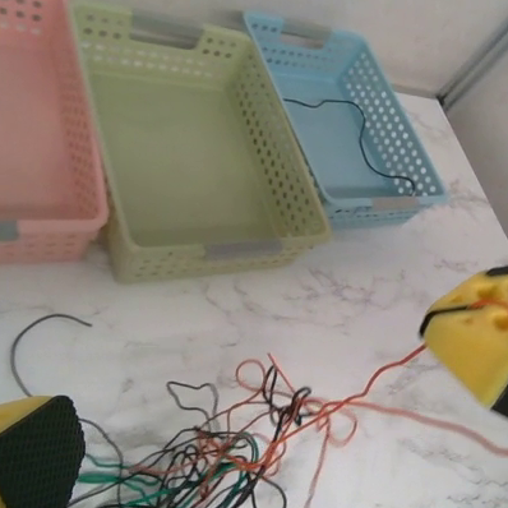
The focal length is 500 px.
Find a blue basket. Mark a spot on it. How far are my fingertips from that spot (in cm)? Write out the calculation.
Where the fingertips would meet: at (326, 429), depth ≈ 9.5 cm
Blue basket: at (315, 64), depth ≈ 73.6 cm
Ahead = object depth − fingertip depth = 73.6 − 9.5 = 64.1 cm
Right of the fingertips ≈ -0.8 cm
Down from the fingertips ≈ -34.0 cm
Total distance = √(ahead² + right² + down²) = √(64.1² + (-0.8)² + (-34.0)²) = 72.6 cm
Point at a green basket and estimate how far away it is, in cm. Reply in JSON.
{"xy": [211, 185], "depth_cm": 56.6}
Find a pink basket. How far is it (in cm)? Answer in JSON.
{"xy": [9, 185], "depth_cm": 45.2}
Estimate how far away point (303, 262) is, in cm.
59.0
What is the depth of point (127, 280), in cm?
45.7
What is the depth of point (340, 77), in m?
0.77
